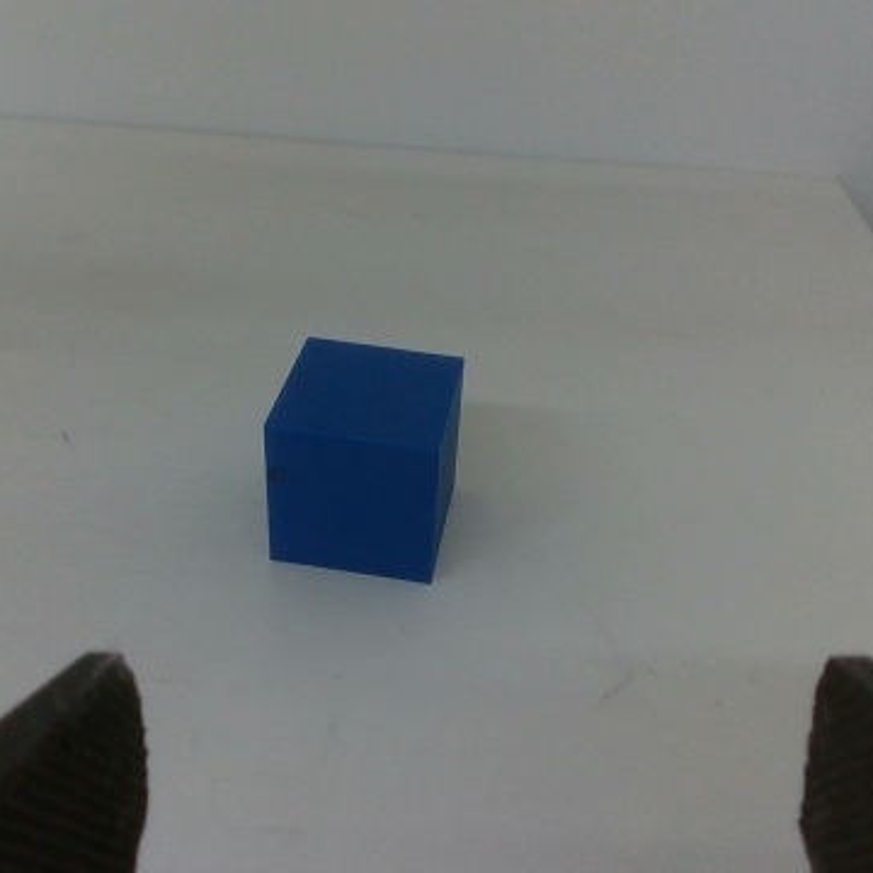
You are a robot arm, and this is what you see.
measured fingertip distance to the blue cube @ (x=360, y=457): 18 cm
